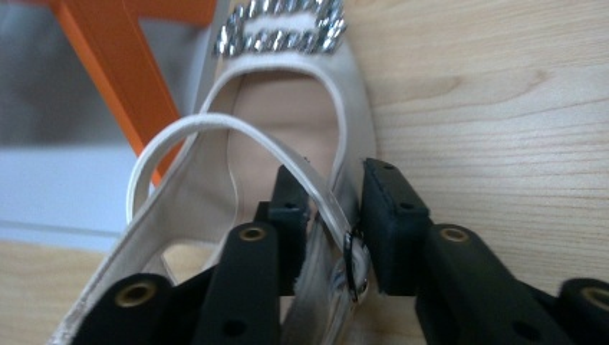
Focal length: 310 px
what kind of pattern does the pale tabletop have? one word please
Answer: woodgrain
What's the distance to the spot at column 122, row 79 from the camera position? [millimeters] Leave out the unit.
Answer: 131
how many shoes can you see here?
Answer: there's just one shoe.
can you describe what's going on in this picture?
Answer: a black two-fingered gripper is closed around the side of a pale shoe with a strap and a sparkly decoration on the front. the shoe is on a light wooden surface, with something orange and a grey area off to the left.
